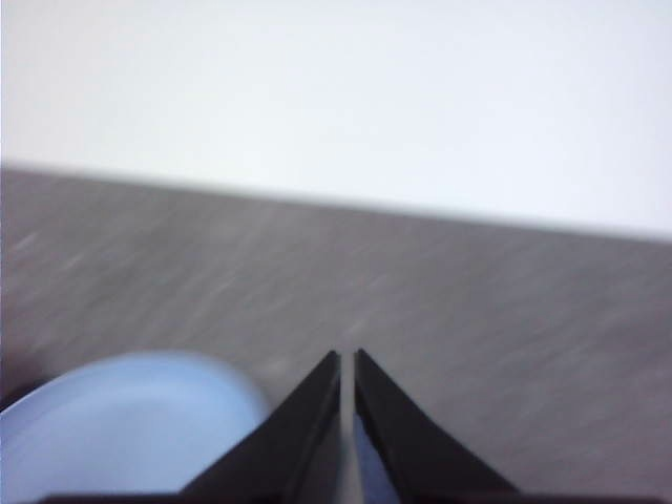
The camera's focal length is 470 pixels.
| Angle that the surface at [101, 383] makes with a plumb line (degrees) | 46 deg |
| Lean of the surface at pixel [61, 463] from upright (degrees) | 82 deg |
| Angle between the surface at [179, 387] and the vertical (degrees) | 58 deg |
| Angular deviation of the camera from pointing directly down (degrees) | 58 deg |
